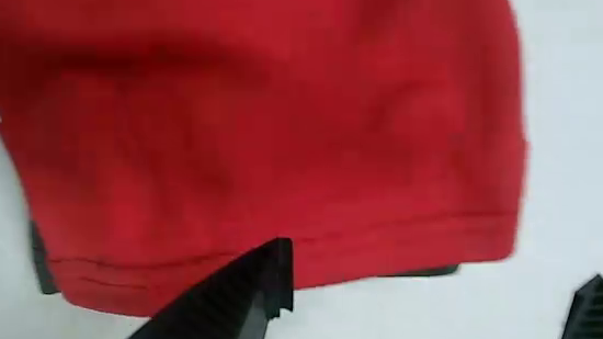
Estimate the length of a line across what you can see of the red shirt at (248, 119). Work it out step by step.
Real size ≈ 15.0 cm
Opposite edges: (0, 119), (522, 119)
Size in pixels = 522 − 0 = 522 px
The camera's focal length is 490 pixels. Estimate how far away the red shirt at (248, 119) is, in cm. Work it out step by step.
Depth = focal length × real size / size in pixels = 490 × 15.0 / 522 = 14.1 cm
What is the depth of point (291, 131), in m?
0.145
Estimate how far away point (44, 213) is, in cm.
14.8
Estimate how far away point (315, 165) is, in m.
0.146
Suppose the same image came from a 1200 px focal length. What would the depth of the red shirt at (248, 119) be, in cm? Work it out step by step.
Depth = focal length × real size / size in pixels = 1200 × 15.0 / 522 = 34.5 cm
